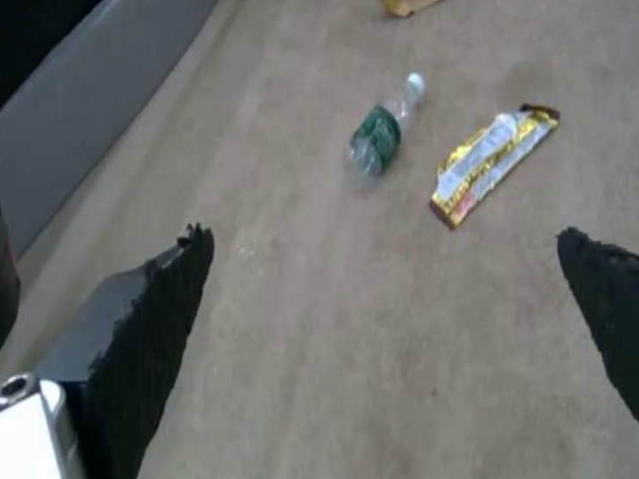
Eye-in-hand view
Input: Would you say the spot at <165, 41> or the spot at <410, 430> is farther from the camera?
Output: The spot at <165, 41> is the farther one.
Input: Looking at this photo, what's the depth of the spot at <219, 129>?
Output: It's 91.6 centimeters away.
Input: From this vantage point, how far off is the spot at <86, 104>?
Output: Maybe 98.8 centimeters.
Input: What's the z-distance of the spot at <324, 113> from the camera?
Output: Close to 80.9 centimeters.
Input: Find the distance between the spot at <213, 291> and the camera.
Output: 66.2 centimeters or so.
Input: what is distance of the spot at <265, 203> to the camera
Output: Somewhere near 72.8 centimeters.
Input: What is the Euclidean distance between the spot at <265, 203> and the spot at <324, 113>?
Output: It comes to 18.6 centimeters.
